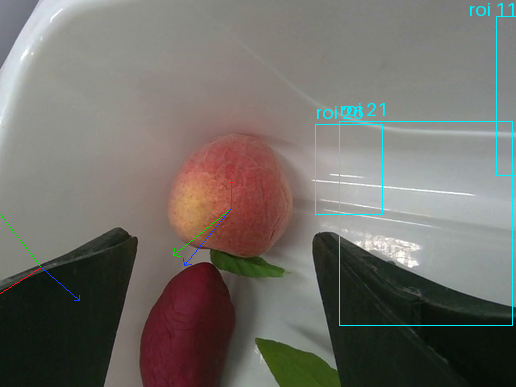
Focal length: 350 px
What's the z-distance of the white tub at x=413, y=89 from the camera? 13.5 centimetres
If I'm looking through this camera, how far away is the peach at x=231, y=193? 17.2 centimetres
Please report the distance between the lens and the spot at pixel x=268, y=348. 18.4 centimetres
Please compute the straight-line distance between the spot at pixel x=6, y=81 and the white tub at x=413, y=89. 16.1 centimetres
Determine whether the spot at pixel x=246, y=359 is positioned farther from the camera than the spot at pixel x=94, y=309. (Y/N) Y
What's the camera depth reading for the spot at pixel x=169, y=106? 17.4 centimetres
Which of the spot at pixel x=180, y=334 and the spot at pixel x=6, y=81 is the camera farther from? The spot at pixel x=180, y=334
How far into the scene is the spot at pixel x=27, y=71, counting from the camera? 13.2 centimetres
